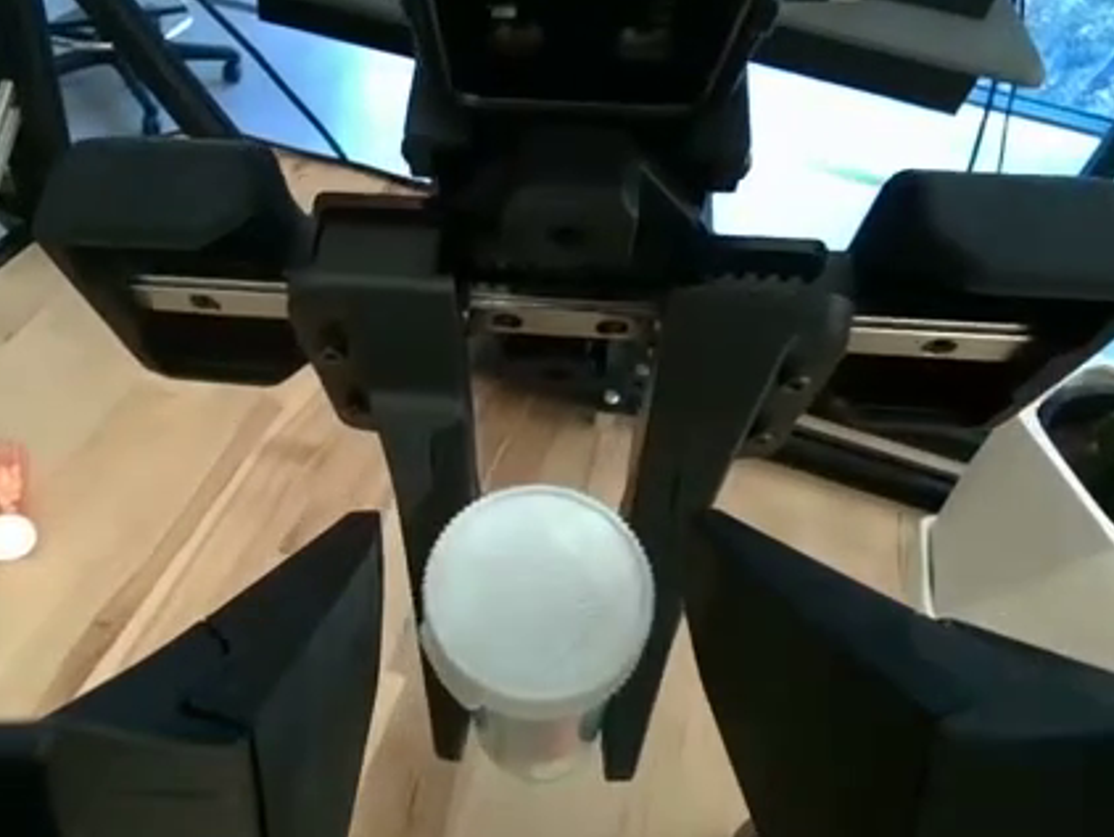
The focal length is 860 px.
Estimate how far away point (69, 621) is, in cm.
39.6
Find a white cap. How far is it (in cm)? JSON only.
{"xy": [539, 576], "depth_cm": 9.5}
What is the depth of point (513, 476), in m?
0.493
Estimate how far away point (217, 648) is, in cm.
6.9
